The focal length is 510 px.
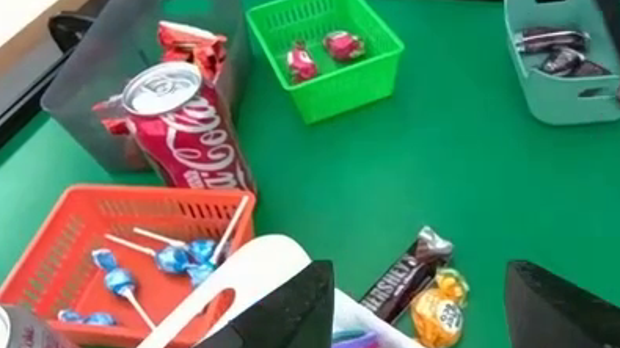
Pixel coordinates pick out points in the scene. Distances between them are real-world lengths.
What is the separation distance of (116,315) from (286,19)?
1.101 ft

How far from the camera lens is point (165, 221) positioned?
0.401 meters

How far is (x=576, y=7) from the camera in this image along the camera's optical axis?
1.586 ft

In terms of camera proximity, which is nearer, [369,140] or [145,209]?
[145,209]

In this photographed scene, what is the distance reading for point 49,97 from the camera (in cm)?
44.8

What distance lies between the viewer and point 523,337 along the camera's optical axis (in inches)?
3.48

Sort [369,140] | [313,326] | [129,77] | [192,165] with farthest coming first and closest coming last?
1. [129,77]
2. [369,140]
3. [192,165]
4. [313,326]

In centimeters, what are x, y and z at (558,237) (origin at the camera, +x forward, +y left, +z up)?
(35.3, -18.1, -4.6)

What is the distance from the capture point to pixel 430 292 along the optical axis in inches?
11.99

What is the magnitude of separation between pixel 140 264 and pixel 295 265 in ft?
0.532

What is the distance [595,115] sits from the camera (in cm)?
40.6

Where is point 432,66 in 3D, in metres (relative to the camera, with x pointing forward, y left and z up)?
(0.510, -0.125, 0.108)

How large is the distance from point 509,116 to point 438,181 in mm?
99

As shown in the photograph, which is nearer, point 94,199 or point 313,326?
point 313,326

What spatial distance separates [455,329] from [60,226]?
287mm

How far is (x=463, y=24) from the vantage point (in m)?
0.548

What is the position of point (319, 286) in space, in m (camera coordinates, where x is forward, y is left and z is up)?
(0.090, -0.002, -0.020)

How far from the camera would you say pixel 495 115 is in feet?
1.468

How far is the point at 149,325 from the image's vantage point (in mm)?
361

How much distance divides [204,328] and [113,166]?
237 millimetres

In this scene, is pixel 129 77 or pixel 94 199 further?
pixel 129 77

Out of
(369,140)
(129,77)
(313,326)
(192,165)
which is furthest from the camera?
(129,77)
